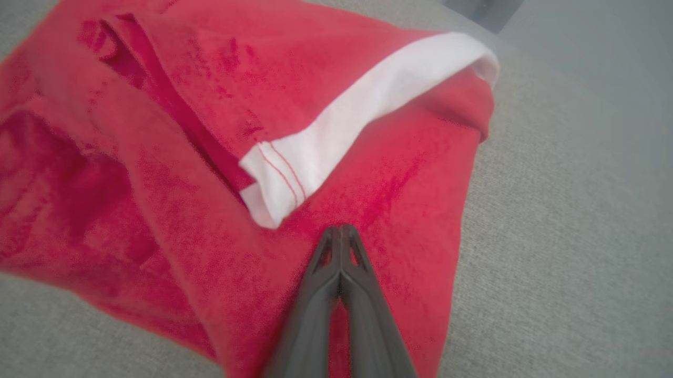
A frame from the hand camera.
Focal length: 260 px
Of the spot at (624, 194) and the spot at (600, 322), the shallower in depth is the spot at (600, 322).
Seen from the camera, the spot at (518, 155) lies further off than the spot at (489, 338) by about 2.9 cm.
From the lens, the spot at (517, 238) is about 12.8 cm away.
The spot at (471, 315) is at a depth of 11.6 cm.
